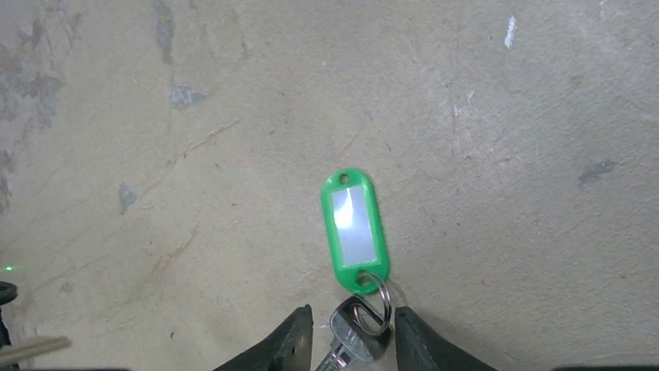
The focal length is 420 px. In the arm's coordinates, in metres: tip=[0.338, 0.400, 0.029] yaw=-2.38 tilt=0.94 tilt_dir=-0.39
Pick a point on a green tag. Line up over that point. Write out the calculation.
Green tag: at (347, 193)
Where the gripper would land: (371, 302)
Offset right in the picture ≈ -0.009 m
Offset up in the picture ≈ 0.042 m
Picture right, in the arm's axes = (cos(yaw), sin(yaw)) = (cos(-2.38), sin(-2.38)) = (-0.724, -0.690)
Picture up, in the arm's axes = (-sin(yaw), cos(yaw)) = (0.690, -0.724)
Move = offset right × picture right + offset up × picture up = -0.009 × (-0.724, -0.690) + 0.042 × (0.690, -0.724) = (0.035, -0.024) m
New position = tip + move = (0.338, 0.400) + (0.035, -0.024) = (0.373, 0.376) m
Length of the move = √(0.035² + (-0.024)²) = 0.042 m
Lined up to begin with (within 0.02 m)? 0.042 ≥ 0.02, so no
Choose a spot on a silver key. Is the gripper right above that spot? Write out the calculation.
Silver key: at (359, 345)
Where the gripper would land: (371, 302)
Offset right in the picture ≈ -0.005 m
Offset up in the picture ≈ -0.017 m
Picture right, in the arm's axes = (cos(yaw), sin(yaw)) = (cos(-2.38), sin(-2.38)) = (-0.724, -0.690)
Picture up, in the arm's axes = (-sin(yaw), cos(yaw)) = (0.690, -0.724)
Move = offset right × picture right + offset up × picture up = -0.005 × (-0.724, -0.690) + (-0.017) × (0.690, -0.724) = (-0.008, 0.016) m
New position = tip + move = (0.338, 0.400) + (-0.008, 0.016) = (0.330, 0.416) m
Length of the move = √((-0.008)² + 0.016²) = 0.018 m
Lined up (within 0.02 m)? 0.018 < 0.02, so yes
